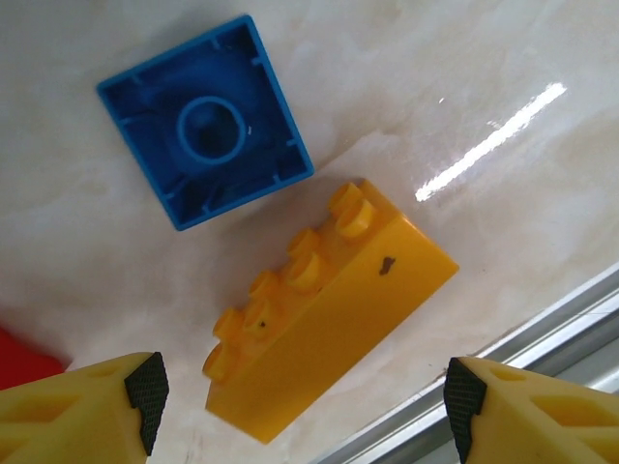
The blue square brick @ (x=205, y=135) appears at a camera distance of 8.6 cm.
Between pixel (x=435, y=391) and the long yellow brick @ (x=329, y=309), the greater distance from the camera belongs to pixel (x=435, y=391).
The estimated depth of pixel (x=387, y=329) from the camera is 8.3 cm.
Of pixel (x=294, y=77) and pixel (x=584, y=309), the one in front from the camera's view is pixel (x=294, y=77).
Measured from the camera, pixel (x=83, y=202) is 10.0 cm away.
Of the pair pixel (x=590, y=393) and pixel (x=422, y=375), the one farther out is pixel (x=422, y=375).
